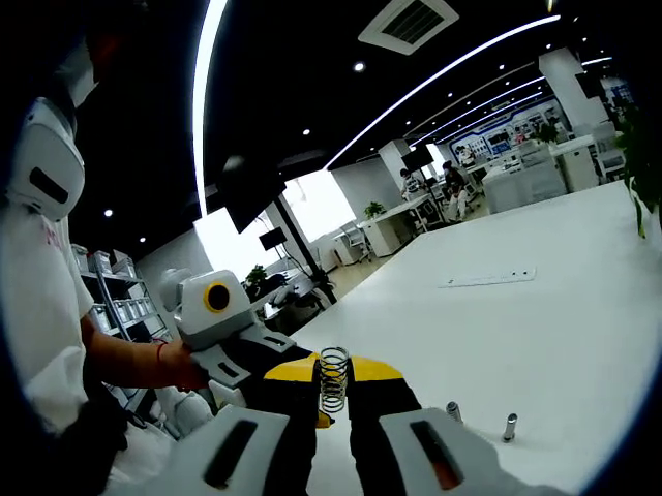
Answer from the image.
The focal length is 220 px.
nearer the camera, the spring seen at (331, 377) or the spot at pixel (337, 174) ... the spring seen at (331, 377)
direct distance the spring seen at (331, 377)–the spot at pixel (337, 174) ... 603cm
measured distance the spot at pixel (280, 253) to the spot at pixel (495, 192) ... 437cm
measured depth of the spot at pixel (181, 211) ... 360cm
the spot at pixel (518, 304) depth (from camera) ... 31cm
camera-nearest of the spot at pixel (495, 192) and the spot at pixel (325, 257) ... the spot at pixel (495, 192)
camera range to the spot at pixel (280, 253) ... 471cm
